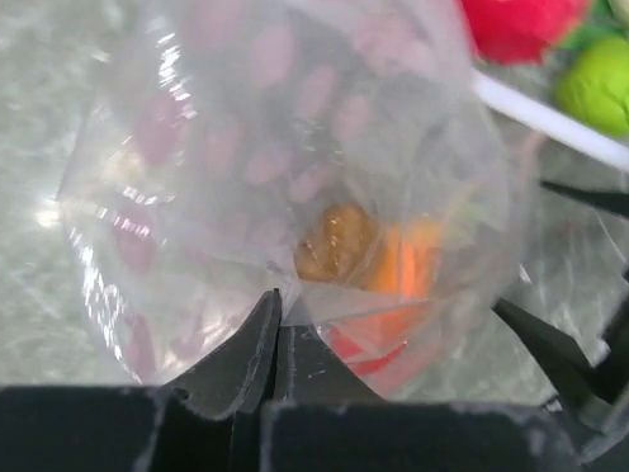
Between the spot at <310, 56> and the spot at <67, 333>, the one lying at greater depth is the spot at <67, 333>.
In this photo, of the spot at <534, 97> and the spot at <251, 83>, the more distant one is the spot at <534, 97>.
Relative to the camera, the spot at <313, 164> sits at a depth of 30 cm.
The segment joining the spot at <534, 97> and the spot at <67, 333> has a length of 39 cm.
The camera is separated from the spot at <278, 171> by 30 cm.
The distance between the lens and the spot at <299, 142> is 30 cm.
